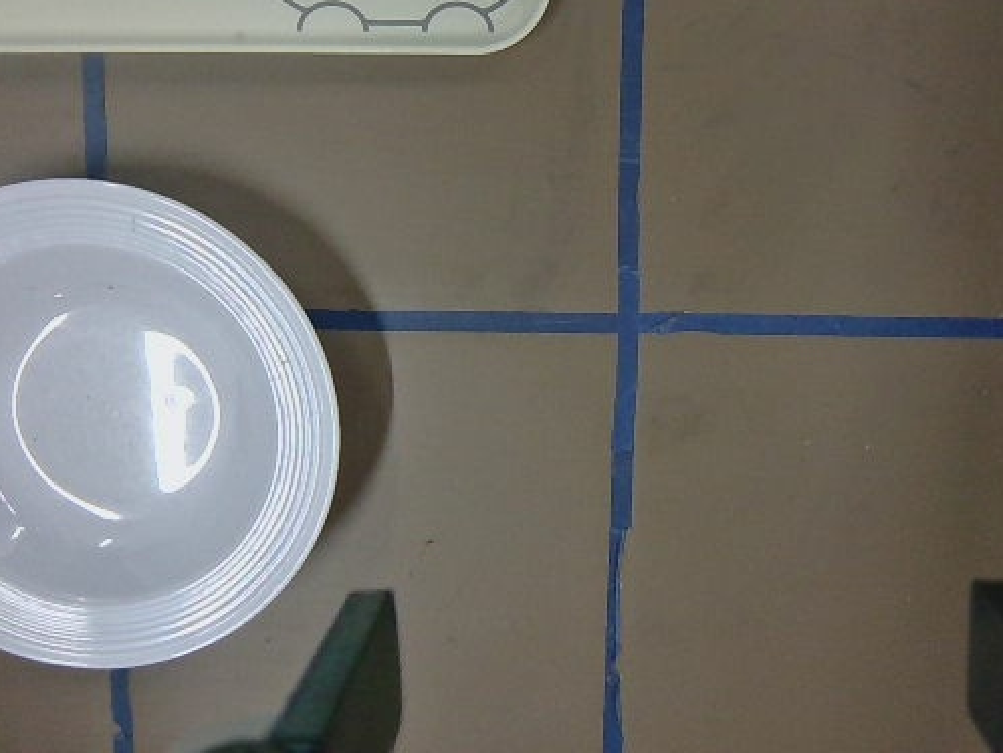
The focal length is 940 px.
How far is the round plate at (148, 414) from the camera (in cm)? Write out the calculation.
Physical size ≈ 22.0 cm
Edges: (148, 192), (148, 663)
Apparent size = 663 - 192 = 471 px
Depth = focal length · physical size / apparent size = 940 · 22.0 / 471 = 43.9 cm
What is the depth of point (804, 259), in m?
0.445
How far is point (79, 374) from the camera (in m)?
0.436
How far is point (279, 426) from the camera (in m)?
0.422
